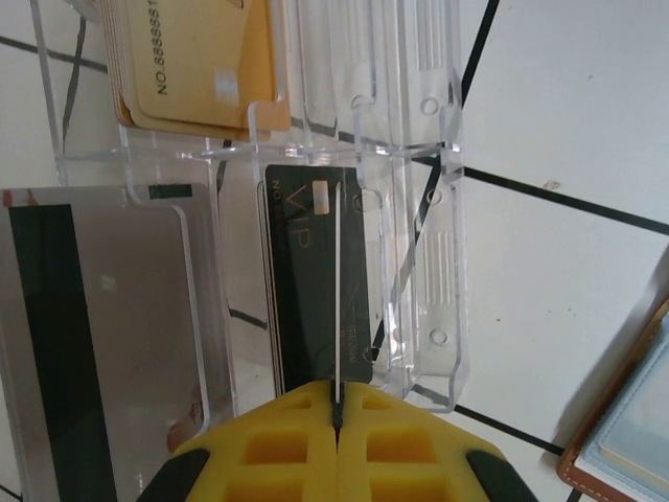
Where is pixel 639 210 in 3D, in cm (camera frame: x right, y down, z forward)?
(11.4, -1.6, 15.3)

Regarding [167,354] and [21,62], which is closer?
[167,354]

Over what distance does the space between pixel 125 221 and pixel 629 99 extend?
0.572ft

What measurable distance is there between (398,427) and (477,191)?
122 millimetres

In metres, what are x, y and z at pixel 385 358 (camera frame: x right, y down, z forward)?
(0.024, 0.048, 0.191)

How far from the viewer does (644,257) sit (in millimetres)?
154

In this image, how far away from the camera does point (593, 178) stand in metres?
0.155

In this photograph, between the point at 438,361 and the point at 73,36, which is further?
the point at 73,36

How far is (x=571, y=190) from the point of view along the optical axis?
15.8 cm

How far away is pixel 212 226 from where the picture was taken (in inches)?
4.97

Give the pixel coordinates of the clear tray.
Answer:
(429, 263)

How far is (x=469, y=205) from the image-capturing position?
0.171 meters

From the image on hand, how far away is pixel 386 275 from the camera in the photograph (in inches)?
7.24

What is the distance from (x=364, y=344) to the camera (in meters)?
0.152

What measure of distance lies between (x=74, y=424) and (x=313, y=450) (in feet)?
0.253

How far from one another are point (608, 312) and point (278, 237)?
134 mm

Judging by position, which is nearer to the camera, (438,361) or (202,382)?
(202,382)

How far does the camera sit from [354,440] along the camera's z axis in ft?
0.217
